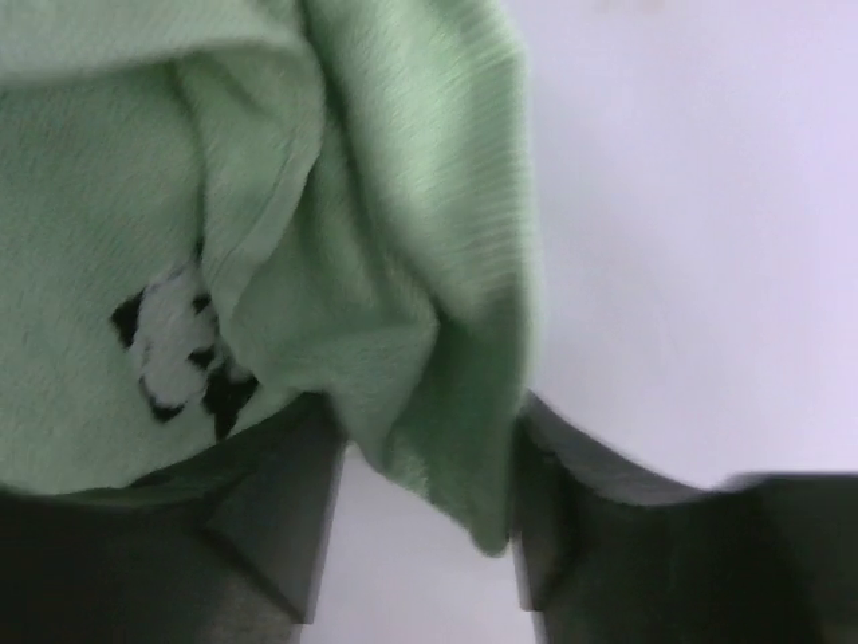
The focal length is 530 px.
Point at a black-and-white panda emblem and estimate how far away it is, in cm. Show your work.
Pixel: (165, 325)
Opposite edges: (140, 384), (219, 342)
Apparent size = √((219 - 140)² + (384 - 342)²) = 89 px
Physical size ≈ 2.0 cm
Depth = focal length · physical size / apparent size = 530 · 2.0 / 89 = 11.9 cm
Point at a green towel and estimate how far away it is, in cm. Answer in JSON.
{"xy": [266, 200], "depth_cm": 11.7}
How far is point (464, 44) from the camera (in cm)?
11.7
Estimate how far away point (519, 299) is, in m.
0.12
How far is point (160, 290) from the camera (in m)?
0.12
